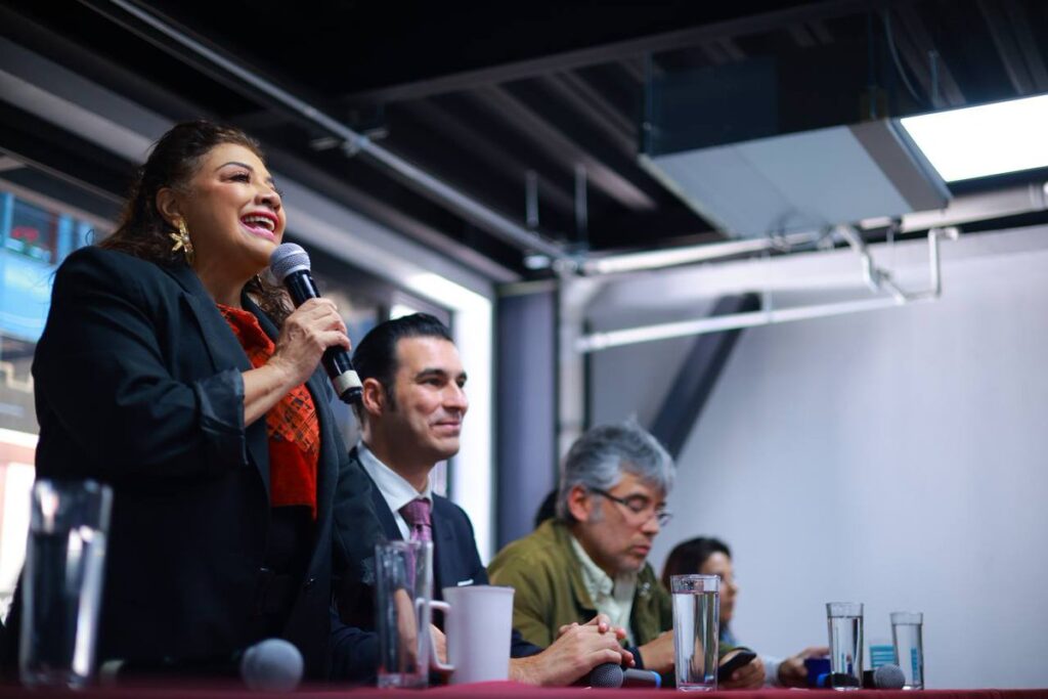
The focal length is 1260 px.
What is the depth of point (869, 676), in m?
2.150
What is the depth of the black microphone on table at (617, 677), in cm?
187.6
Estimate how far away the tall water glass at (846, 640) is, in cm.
218.9
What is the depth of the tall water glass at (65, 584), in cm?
102.2
